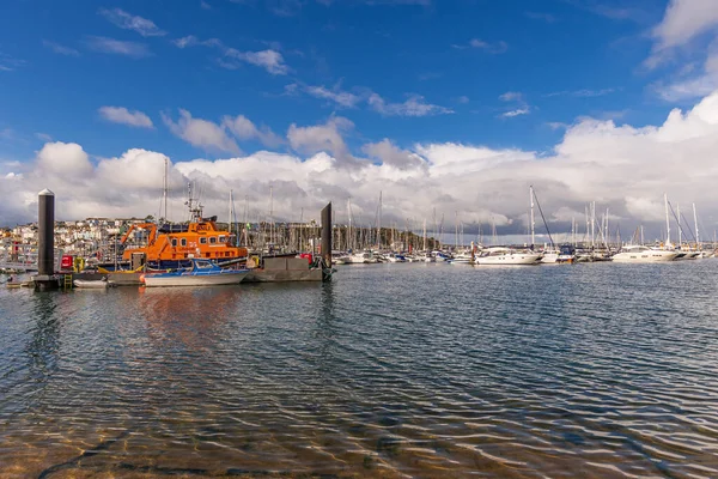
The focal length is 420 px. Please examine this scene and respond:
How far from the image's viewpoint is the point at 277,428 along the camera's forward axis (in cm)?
854

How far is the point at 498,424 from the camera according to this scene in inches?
341

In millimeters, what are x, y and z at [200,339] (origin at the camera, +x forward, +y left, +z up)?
(17828, 6772, -4267)

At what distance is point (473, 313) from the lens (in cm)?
2520

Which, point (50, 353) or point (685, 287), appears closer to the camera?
point (50, 353)

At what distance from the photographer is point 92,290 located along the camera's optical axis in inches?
1721

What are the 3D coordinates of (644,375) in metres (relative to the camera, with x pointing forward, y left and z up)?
(12.01, -8.21, -3.91)

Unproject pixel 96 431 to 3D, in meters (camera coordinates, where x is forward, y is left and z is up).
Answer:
(8.39, 5.28, -3.86)

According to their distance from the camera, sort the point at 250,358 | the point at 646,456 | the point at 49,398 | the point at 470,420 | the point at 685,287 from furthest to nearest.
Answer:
1. the point at 685,287
2. the point at 250,358
3. the point at 49,398
4. the point at 470,420
5. the point at 646,456

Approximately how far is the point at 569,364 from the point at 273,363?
953 centimetres

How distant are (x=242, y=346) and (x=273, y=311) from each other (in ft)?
33.5

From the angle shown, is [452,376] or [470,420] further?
[452,376]

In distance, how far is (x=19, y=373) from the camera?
42.2 ft

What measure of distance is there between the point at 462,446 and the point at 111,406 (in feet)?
26.5

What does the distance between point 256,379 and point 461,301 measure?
22.2 metres

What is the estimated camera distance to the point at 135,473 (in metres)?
6.64

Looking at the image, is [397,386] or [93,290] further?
[93,290]

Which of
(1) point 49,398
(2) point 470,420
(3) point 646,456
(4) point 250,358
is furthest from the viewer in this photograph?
(4) point 250,358

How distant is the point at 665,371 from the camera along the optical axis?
1234 centimetres

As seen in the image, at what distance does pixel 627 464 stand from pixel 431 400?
417 centimetres

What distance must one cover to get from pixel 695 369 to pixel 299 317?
17.7 m

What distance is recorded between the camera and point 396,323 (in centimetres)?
2153

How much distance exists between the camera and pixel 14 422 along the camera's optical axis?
894 cm
